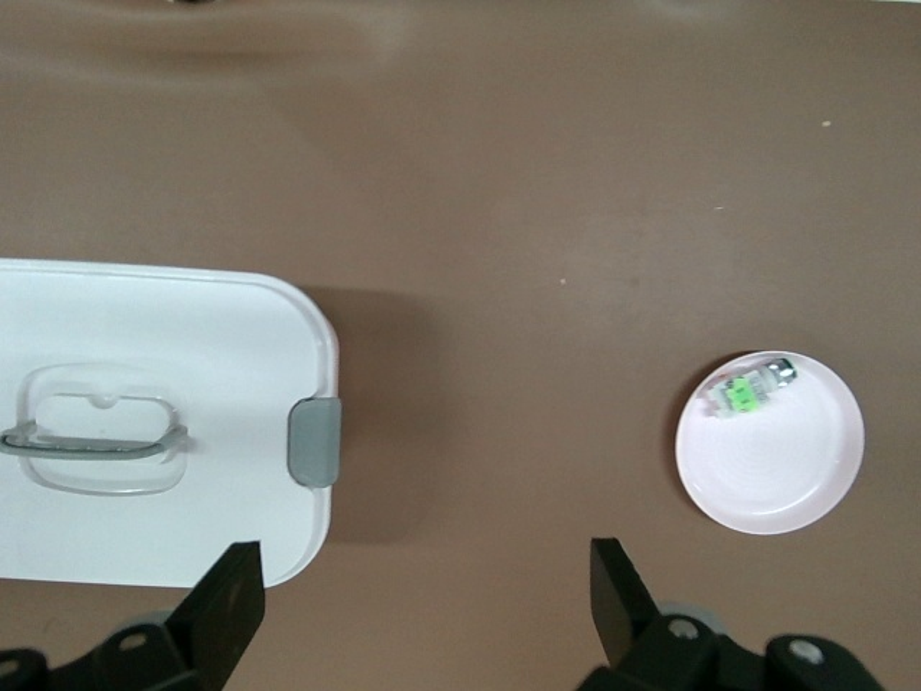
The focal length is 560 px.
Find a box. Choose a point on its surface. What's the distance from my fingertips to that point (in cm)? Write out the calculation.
Where the fingertips would meet: at (426, 550), depth: about 16.4 cm
Box: at (159, 418), depth: about 40.4 cm
Forward = object depth - fingertip depth = 40.4 - 16.4 = 24.0 cm
Right of the fingertips: about -21.2 cm
Down from the fingertips: about -0.8 cm
Distance = sqrt(forward^2 + right^2 + down^2) = sqrt(24.0^2 + (-21.2)^2 + (-0.8)^2) = 32.0 cm
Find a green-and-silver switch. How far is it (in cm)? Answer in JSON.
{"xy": [747, 389], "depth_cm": 52.6}
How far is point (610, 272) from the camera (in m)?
0.546
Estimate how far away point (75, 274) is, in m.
0.394
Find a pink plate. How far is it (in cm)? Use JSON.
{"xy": [770, 475], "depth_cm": 56.0}
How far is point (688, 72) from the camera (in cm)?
52.9
